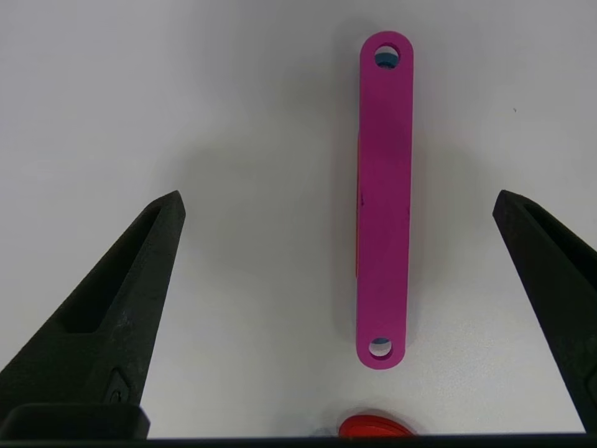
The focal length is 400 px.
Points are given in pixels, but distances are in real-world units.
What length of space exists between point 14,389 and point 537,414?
0.194 metres

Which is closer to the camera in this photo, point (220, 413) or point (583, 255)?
point (583, 255)

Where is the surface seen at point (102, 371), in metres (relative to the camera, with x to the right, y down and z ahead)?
(-0.034, 0.026, 0.071)

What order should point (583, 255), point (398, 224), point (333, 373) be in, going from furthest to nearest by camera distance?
point (333, 373)
point (398, 224)
point (583, 255)

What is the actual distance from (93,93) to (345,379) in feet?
0.535

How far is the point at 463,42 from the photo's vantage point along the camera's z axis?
0.159 meters

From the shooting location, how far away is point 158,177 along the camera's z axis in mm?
172

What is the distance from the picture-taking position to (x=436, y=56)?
16.0 centimetres

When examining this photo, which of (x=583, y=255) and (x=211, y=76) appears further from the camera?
(x=211, y=76)

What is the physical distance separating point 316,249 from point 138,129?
9.1 centimetres

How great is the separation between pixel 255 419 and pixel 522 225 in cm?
14.0

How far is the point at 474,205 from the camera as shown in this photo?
16.5 centimetres

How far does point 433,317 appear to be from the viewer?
17.1 cm

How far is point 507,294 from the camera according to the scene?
168 mm

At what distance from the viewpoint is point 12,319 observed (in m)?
0.183

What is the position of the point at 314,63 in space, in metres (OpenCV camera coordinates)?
(0.007, -0.066, 0.163)

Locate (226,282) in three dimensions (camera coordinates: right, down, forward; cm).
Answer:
(-3.1, 2.5, 17.5)

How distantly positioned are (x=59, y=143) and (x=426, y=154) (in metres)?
0.156

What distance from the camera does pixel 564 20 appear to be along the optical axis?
156mm

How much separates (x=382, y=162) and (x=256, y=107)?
5.8 centimetres

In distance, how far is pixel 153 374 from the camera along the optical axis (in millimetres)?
181

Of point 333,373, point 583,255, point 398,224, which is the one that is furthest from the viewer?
point 333,373

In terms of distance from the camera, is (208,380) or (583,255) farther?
(208,380)
